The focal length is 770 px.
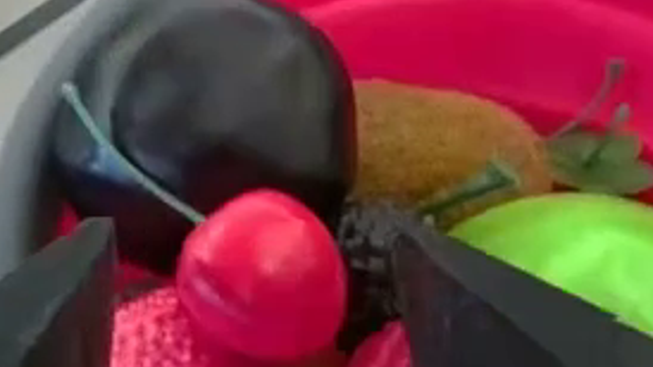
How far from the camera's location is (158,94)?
0.418ft

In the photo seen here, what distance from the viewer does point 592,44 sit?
21.4cm

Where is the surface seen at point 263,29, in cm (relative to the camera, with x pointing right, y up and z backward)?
(-1.2, 2.8, -13.9)

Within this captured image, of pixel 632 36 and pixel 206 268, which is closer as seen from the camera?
pixel 206 268

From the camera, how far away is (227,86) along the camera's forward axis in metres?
0.130

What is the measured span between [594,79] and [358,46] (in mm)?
62

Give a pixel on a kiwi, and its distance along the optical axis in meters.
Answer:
[444, 144], 0.172 meters

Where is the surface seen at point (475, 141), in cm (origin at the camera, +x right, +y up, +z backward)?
(3.1, 0.9, -17.3)

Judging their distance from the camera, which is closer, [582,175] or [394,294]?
[394,294]

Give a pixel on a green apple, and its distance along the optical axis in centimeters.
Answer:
(623, 268), 13.2 centimeters

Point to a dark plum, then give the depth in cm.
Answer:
(218, 98), 12.9 cm

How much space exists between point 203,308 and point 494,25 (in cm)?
13.6

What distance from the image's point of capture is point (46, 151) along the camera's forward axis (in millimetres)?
140

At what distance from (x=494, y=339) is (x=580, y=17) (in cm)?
14.9

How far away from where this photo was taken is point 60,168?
0.442ft

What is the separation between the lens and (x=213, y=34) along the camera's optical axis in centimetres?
13.5

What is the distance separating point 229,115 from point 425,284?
4.6 centimetres

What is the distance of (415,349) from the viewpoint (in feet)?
0.344

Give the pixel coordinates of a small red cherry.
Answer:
[258,268]

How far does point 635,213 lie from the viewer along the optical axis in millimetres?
146

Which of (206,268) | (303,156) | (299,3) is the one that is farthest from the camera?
(299,3)
